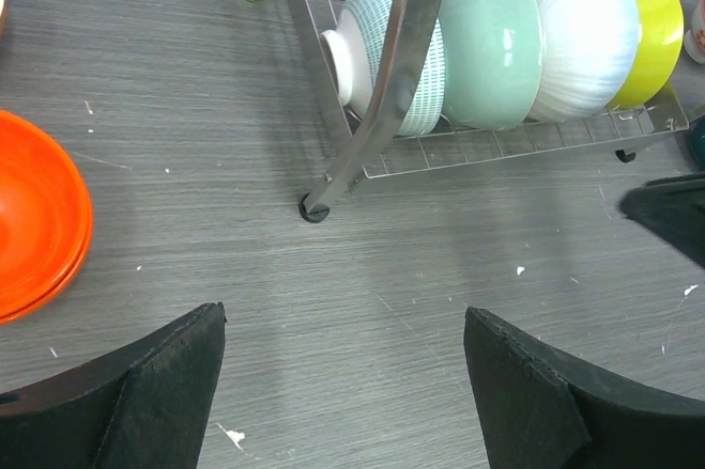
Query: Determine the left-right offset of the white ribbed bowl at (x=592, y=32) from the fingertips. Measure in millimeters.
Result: 171 millimeters right
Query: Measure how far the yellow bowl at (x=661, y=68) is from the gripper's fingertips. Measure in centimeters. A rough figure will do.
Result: ~36 centimeters
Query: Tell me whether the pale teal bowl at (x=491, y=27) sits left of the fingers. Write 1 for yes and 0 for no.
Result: 0
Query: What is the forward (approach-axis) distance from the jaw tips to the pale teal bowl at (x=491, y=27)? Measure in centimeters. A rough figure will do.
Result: ~22 centimeters
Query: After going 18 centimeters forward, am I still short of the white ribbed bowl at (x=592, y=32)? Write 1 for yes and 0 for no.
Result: 1
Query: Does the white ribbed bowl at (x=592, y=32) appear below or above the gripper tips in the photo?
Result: above
